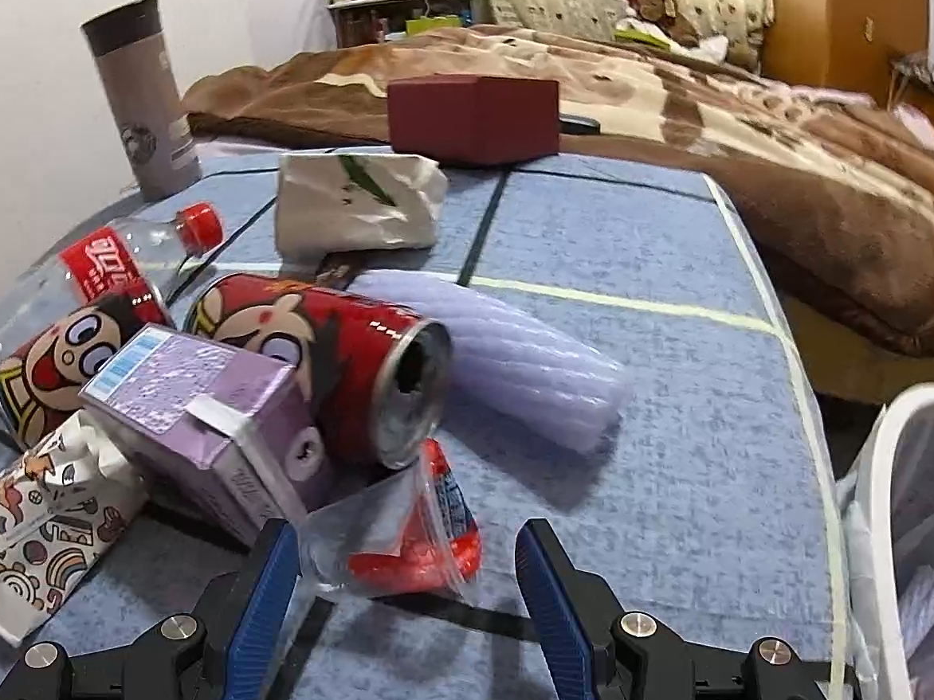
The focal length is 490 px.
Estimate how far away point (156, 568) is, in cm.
14.3
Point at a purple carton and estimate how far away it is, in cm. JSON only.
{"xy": [206, 416], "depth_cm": 11.4}
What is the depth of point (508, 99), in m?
0.288
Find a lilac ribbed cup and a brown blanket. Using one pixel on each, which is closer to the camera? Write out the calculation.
Lilac ribbed cup: at (509, 361), depth ≈ 15.1 cm
Brown blanket: at (772, 122), depth ≈ 62.0 cm
Depths: 15.1 < 62.0
Answer: lilac ribbed cup
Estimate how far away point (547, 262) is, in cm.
23.4
